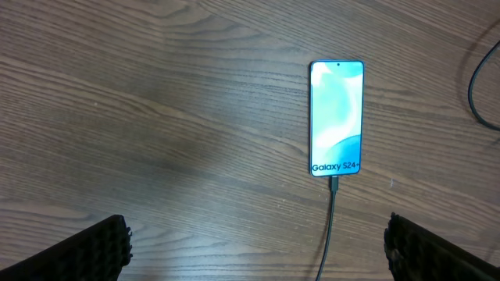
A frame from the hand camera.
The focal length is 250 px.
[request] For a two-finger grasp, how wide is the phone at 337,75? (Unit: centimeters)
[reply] 7.4 cm.
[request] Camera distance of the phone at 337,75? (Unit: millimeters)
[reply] 335 mm.
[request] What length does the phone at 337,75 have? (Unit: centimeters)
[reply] 15.7 cm.
